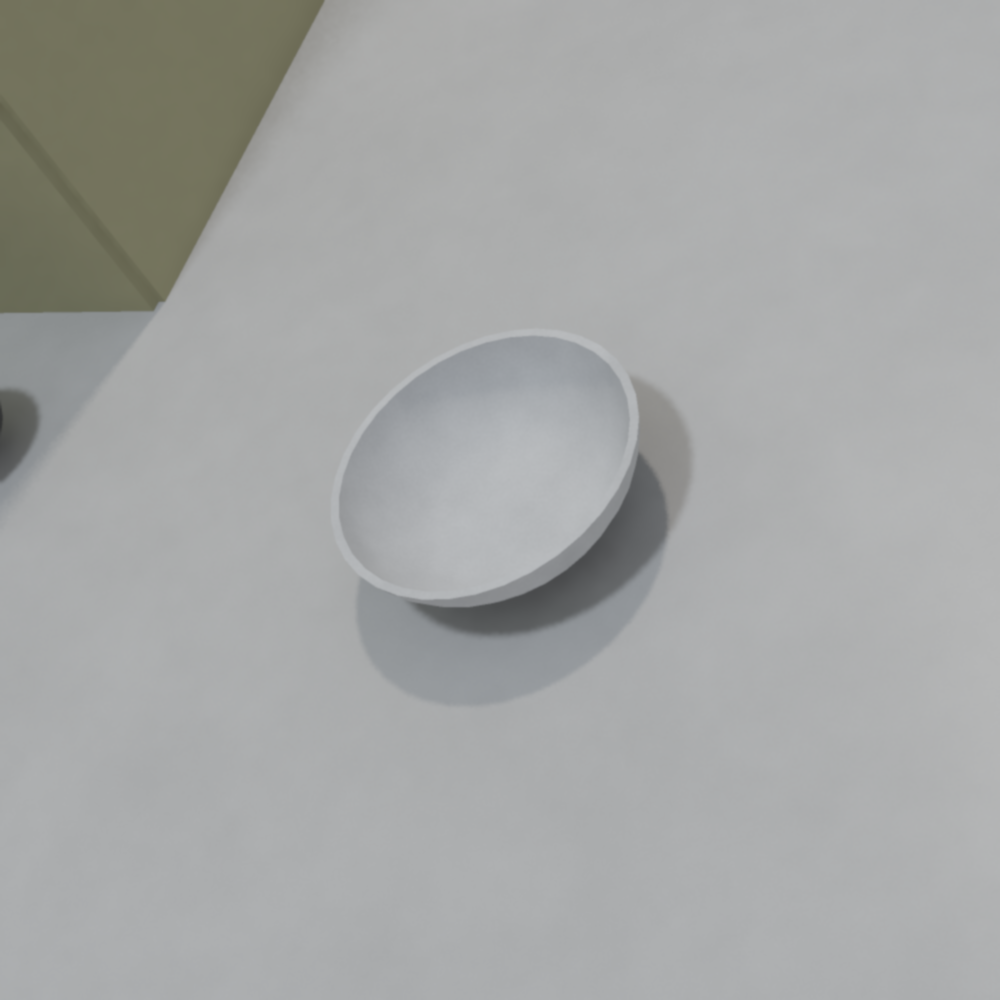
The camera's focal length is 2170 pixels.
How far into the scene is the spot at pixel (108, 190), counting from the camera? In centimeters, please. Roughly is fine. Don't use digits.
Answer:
Eighty-five centimetres.
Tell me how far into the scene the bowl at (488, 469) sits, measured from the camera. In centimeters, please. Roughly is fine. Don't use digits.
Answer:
Seventy-four centimetres.
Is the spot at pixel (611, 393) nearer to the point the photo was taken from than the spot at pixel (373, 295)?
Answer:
Yep.
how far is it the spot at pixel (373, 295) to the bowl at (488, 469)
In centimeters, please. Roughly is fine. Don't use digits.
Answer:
Twelve centimetres.
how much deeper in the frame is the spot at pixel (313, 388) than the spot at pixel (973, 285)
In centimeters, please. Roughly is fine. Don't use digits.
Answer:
Eleven centimetres.
